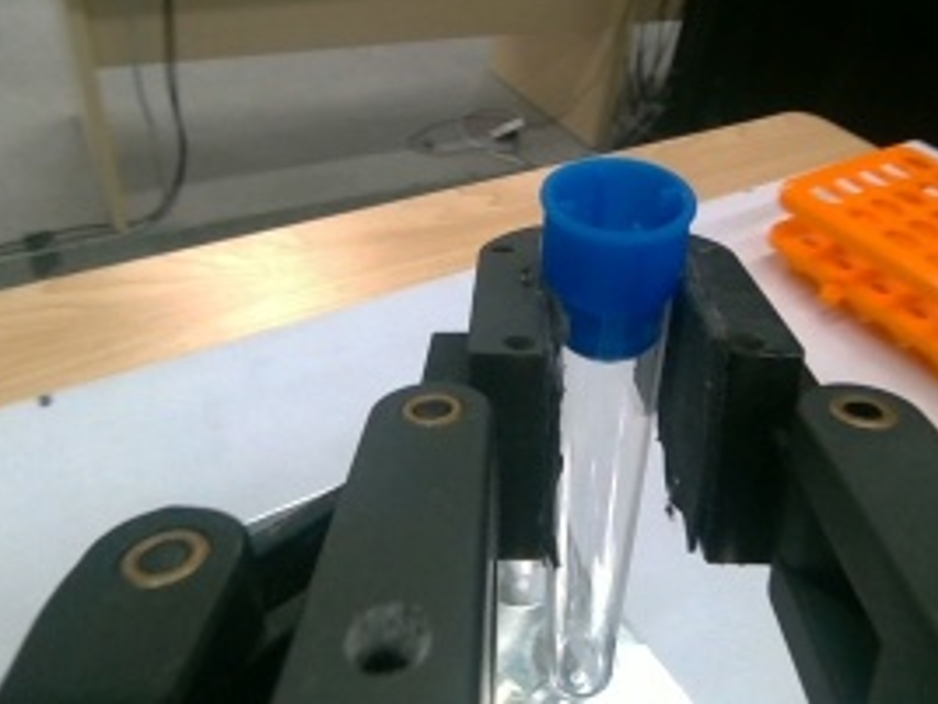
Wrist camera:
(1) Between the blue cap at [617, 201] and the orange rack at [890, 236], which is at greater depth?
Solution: orange rack
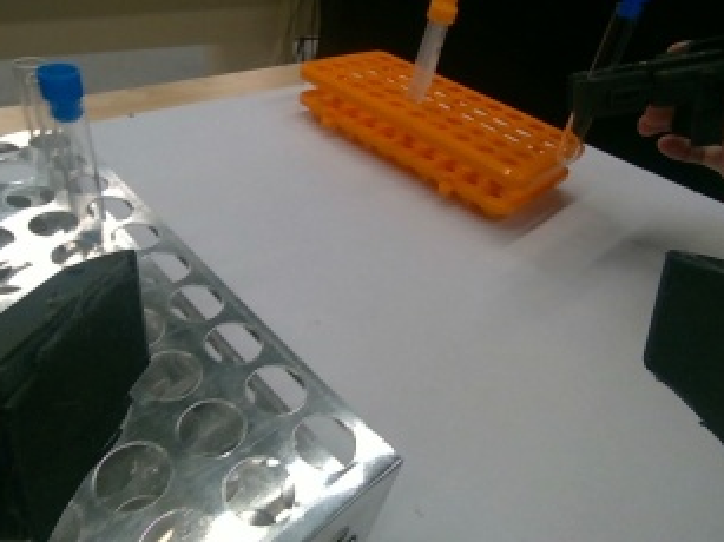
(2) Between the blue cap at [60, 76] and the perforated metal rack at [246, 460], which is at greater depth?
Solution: blue cap
